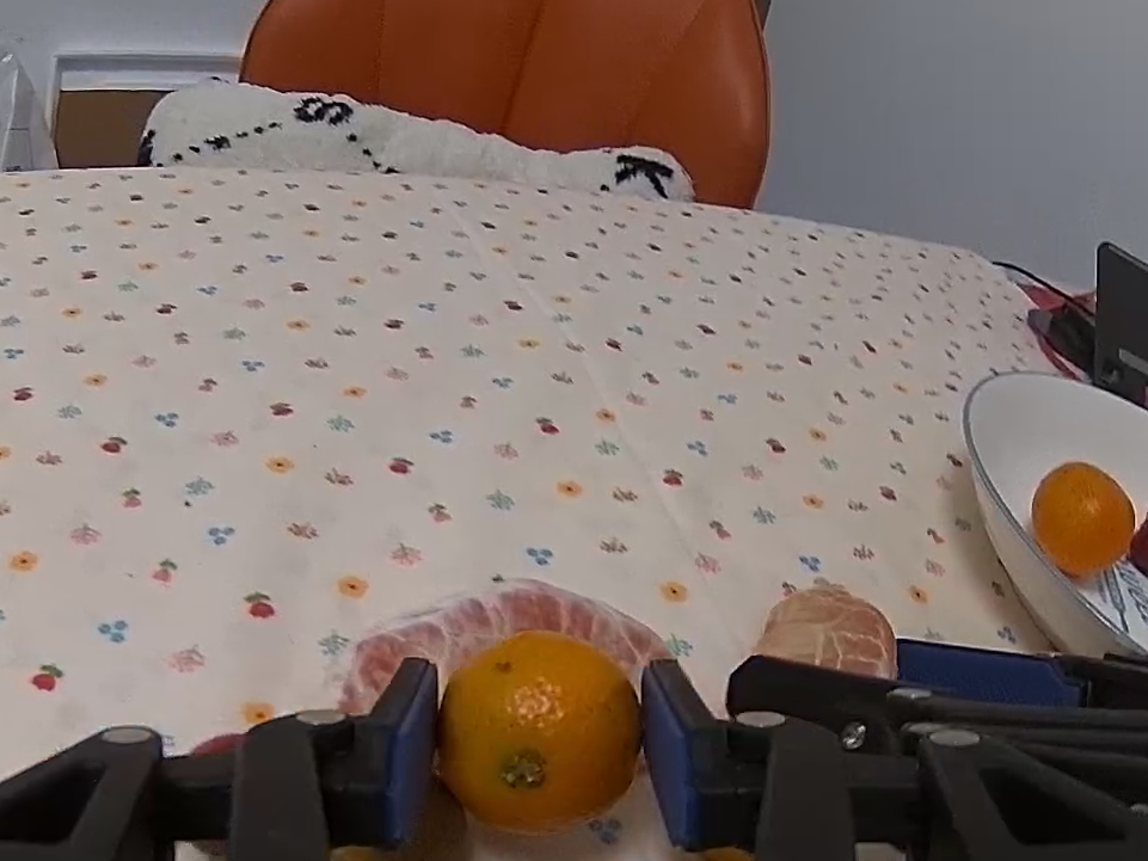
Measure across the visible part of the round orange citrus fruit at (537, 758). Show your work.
Physical span: about 3.6 cm
Endpoints: (531, 836), (547, 630)
Apparent span = sqrt((547 - 531)^2 + (836 - 630)^2) = 207 px
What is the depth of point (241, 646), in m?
0.201
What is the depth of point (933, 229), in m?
1.268
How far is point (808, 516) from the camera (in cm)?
29.4
